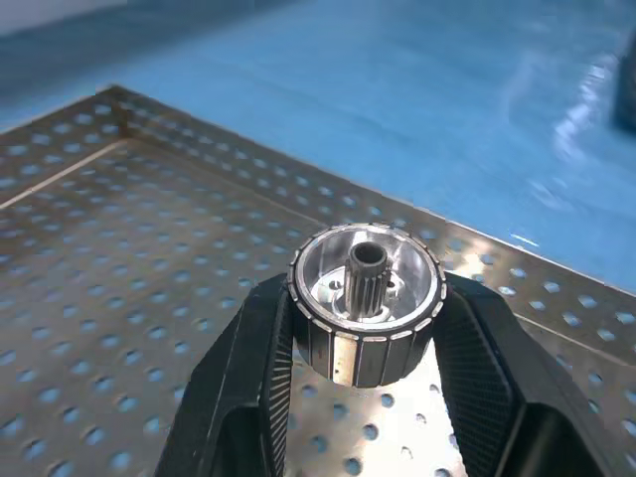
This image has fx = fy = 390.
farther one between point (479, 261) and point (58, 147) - point (58, 147)
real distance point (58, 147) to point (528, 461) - 297 mm
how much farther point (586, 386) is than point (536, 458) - 119 mm
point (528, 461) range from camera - 61 mm
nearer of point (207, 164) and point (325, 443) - point (325, 443)
